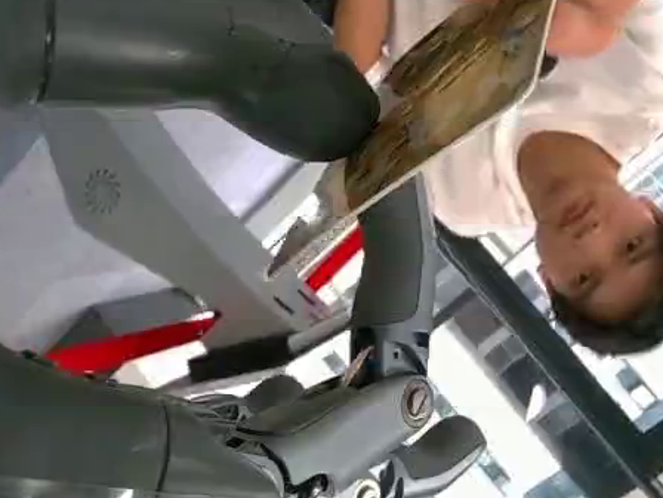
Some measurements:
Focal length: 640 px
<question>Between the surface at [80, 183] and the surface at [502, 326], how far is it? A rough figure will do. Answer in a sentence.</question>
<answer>A string stretched from the surface at [502, 326] to the surface at [80, 183] would measure 2.7m.</answer>
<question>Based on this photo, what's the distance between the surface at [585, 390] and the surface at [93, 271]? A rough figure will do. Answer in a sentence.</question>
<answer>Measured point to point, the surface at [585, 390] and the surface at [93, 271] are 2.5m apart.</answer>
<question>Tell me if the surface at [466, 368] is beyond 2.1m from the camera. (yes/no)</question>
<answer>Yes.</answer>
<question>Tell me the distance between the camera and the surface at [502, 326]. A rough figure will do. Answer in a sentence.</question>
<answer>Seen from the camera, the surface at [502, 326] lies at a depth of 3.5m.</answer>
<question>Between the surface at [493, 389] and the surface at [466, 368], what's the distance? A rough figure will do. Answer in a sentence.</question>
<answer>A straight line from the surface at [493, 389] to the surface at [466, 368] would be 0.2m long.</answer>
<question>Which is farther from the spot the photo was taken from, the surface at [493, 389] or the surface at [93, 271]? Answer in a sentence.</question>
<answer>Of the surface at [493, 389] and the surface at [93, 271], the more remote from the camera is the surface at [493, 389].</answer>
